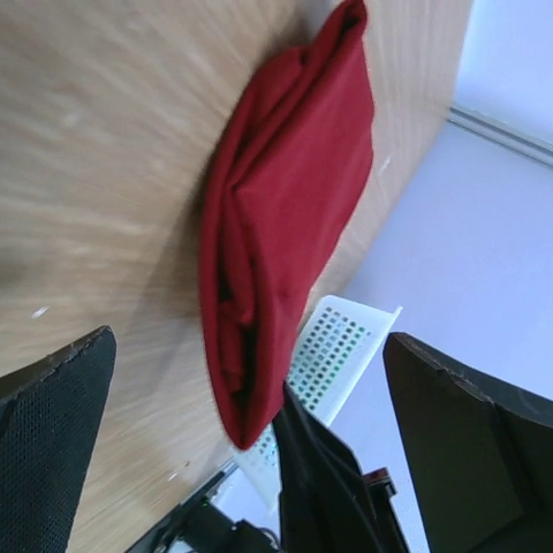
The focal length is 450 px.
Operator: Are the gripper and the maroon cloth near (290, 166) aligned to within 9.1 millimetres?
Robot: No
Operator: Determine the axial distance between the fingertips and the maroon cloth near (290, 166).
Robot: 103 millimetres
